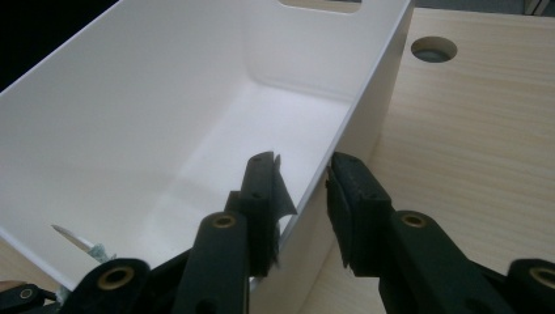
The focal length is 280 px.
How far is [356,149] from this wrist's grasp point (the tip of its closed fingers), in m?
0.076

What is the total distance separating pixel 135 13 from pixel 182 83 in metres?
0.067

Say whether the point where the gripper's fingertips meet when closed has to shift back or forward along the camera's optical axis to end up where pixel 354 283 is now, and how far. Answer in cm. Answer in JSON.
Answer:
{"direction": "forward", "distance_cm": 9.7}

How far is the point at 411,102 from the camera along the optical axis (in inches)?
11.45

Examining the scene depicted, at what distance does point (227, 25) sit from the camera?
282mm

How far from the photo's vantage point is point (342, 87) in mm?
289

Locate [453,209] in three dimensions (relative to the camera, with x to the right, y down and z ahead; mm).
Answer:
(143, 42, 227)

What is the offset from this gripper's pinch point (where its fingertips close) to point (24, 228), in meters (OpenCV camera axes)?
(-0.136, 0.027, 0.029)

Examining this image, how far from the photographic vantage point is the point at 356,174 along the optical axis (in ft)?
0.279

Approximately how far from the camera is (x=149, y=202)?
0.843 ft

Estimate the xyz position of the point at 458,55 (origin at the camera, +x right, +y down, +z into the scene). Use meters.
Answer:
(0.204, -0.115, 0.316)

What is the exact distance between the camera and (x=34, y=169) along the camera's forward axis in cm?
18.5

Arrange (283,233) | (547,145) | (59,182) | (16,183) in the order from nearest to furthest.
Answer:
(283,233), (16,183), (59,182), (547,145)

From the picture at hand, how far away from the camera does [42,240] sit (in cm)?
13.7

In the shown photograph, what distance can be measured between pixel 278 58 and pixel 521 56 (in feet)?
0.848

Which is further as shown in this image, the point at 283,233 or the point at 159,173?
the point at 159,173

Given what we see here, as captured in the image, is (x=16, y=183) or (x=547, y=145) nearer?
(x=16, y=183)

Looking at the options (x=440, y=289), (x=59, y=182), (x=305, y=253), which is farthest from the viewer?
(x=59, y=182)

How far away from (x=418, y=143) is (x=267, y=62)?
6.84 inches

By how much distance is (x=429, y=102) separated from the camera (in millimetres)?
287

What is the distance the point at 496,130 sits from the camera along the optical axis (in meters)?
0.259

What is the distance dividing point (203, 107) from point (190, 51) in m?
0.055

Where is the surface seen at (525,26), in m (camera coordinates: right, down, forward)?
(0.284, -0.150, 0.322)

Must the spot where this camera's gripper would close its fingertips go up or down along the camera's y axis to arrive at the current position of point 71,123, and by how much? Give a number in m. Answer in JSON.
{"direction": "up", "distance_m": 0.032}

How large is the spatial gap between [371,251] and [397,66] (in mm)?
188

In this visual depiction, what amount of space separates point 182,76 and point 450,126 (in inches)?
10.09

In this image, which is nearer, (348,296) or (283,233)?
(283,233)
